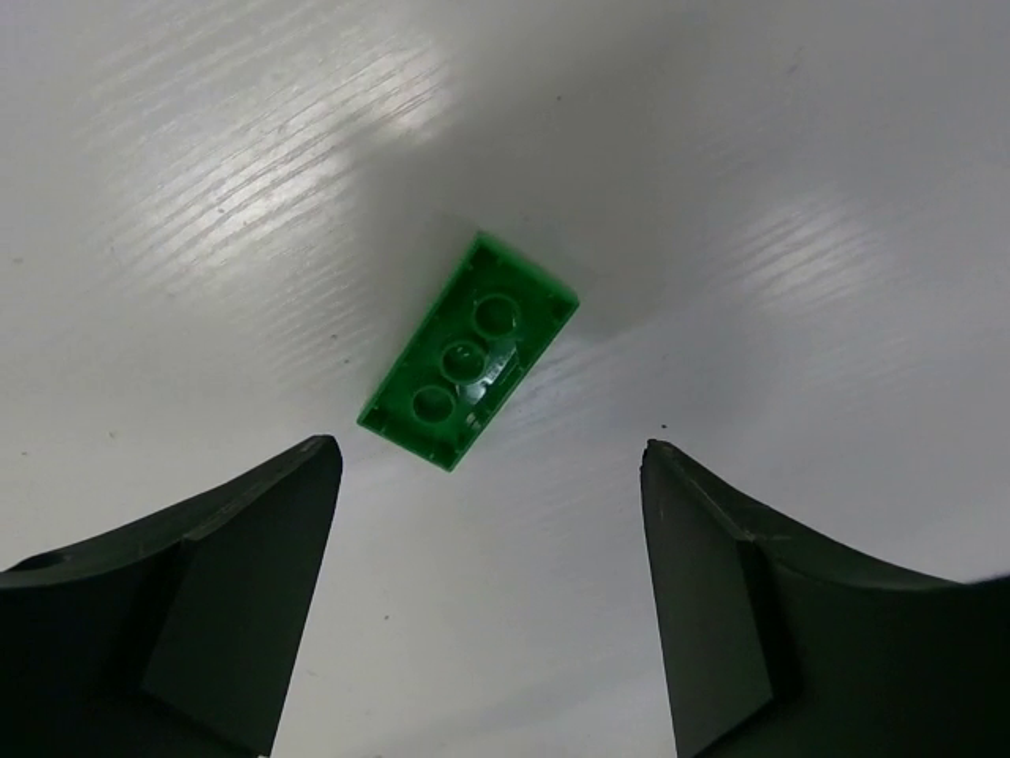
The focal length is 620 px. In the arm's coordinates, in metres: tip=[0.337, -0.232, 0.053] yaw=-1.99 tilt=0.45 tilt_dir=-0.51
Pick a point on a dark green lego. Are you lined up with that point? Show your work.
Dark green lego: pixel (499, 311)
Spot straight below the gripper: (479, 401)
Error right in the picture: about 0.005 m
Error up in the picture: about 0.026 m
Picture right, in the arm's axes = (cos(yaw), sin(yaw)) = (cos(-1.99), sin(-1.99)) = (-0.407, -0.913)
Picture up, in the arm's axes = (-sin(yaw), cos(yaw)) = (0.913, -0.407)
Move = error right * picture right + error up * picture up = 0.005 * (-0.407, -0.913) + 0.026 * (0.913, -0.407) = (0.022, -0.015) m
New position = tip + move = (0.337, -0.232) + (0.022, -0.015) = (0.359, -0.247) m
Length of the move = sqrt(0.022^2 + (-0.015)^2) = 0.027 m
Lined up (within 0.02 m)? 0.027 >= 0.02, so no
